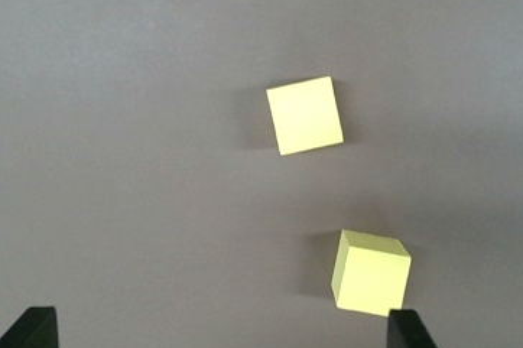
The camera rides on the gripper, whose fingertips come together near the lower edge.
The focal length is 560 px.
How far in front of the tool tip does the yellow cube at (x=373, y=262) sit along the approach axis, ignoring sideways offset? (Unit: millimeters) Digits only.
364
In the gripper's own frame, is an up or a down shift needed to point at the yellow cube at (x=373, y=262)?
down
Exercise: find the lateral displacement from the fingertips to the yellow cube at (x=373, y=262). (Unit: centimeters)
12.0 to the right
